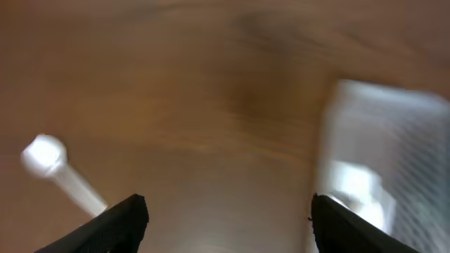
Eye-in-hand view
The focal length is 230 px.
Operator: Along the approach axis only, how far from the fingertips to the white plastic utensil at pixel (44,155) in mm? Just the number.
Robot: 245
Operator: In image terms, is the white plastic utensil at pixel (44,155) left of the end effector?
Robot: yep
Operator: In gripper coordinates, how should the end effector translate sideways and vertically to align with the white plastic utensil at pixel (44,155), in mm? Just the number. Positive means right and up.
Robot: -303, -136
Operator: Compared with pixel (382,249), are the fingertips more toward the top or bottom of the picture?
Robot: top
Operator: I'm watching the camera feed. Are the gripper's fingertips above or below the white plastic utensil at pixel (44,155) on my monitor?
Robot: below
